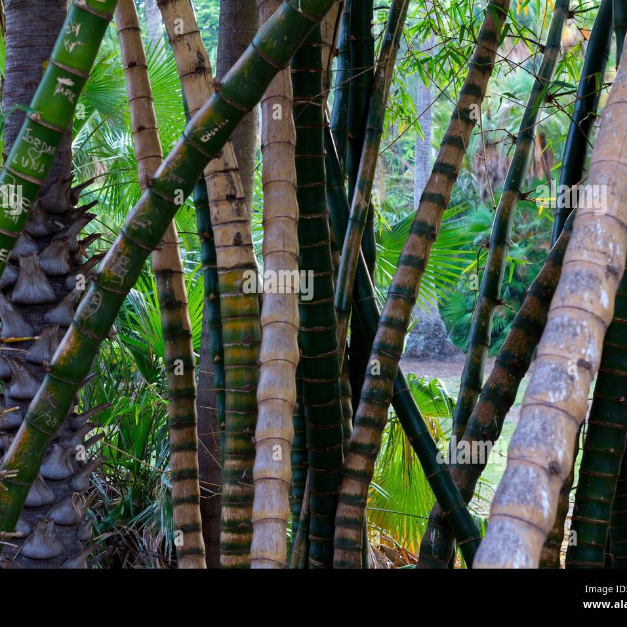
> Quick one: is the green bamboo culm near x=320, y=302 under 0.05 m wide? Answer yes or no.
No
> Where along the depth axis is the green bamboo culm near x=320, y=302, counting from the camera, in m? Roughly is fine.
Around 2.7 m.
